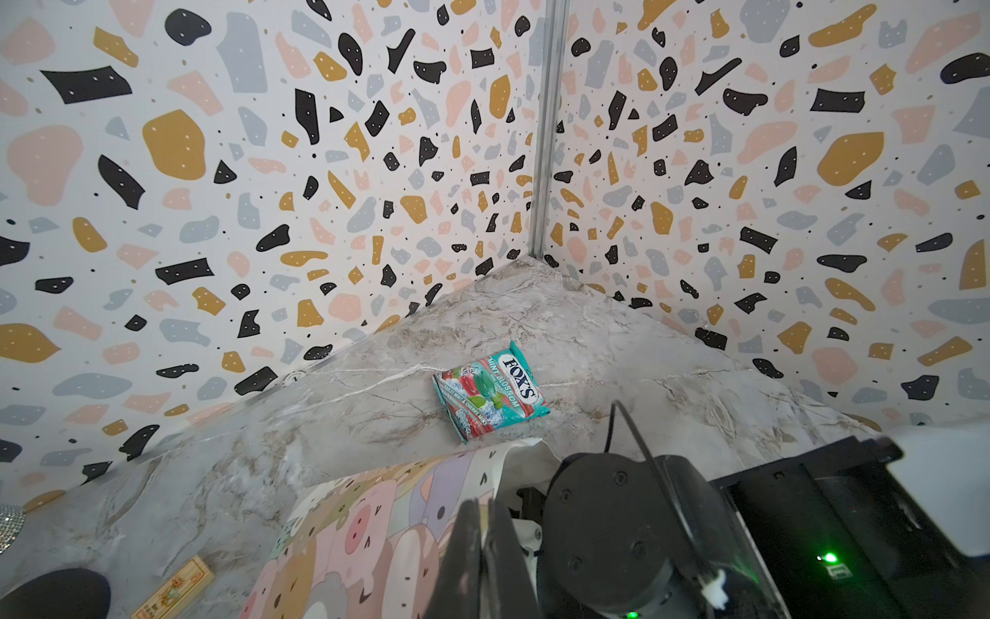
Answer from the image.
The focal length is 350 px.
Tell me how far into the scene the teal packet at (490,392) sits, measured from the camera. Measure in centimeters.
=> 50.1
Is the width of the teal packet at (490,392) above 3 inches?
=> yes
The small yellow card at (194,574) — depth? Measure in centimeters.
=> 35.3
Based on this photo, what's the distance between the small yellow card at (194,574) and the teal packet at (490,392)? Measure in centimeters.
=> 37.0
